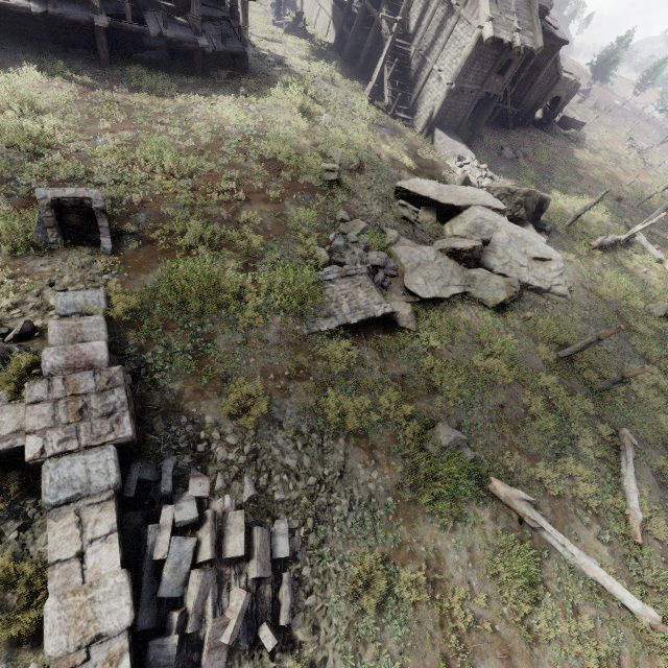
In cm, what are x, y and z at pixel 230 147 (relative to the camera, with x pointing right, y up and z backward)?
(-405, 726, -1302)

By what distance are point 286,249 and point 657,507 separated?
43.8 ft

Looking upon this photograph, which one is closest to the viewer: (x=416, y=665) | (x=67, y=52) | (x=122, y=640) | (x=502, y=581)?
(x=122, y=640)

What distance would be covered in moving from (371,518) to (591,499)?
252 inches

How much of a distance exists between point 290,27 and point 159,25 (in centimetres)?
1568

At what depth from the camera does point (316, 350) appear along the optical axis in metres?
9.16

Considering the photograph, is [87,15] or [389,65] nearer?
[87,15]

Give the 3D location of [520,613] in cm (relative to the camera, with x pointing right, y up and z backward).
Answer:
(386, -578, -692)

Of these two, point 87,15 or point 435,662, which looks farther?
point 87,15

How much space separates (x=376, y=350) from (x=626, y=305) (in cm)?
1761

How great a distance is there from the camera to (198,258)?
889 centimetres

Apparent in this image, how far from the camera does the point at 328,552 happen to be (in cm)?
652

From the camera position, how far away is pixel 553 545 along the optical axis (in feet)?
26.2

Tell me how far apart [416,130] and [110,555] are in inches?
1136

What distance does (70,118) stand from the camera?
40.3 feet

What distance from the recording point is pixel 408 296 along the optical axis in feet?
40.5

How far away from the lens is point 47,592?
445cm

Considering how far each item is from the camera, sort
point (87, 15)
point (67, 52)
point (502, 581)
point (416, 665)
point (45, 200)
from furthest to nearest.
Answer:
1. point (67, 52)
2. point (87, 15)
3. point (45, 200)
4. point (502, 581)
5. point (416, 665)

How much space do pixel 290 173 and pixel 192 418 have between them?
10.9 m

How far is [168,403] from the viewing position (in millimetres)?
6703

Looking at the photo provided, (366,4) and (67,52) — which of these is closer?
(67,52)

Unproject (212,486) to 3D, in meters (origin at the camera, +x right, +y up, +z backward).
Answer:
(-2.19, -2.76, -6.03)

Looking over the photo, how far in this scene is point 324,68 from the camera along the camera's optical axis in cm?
2206
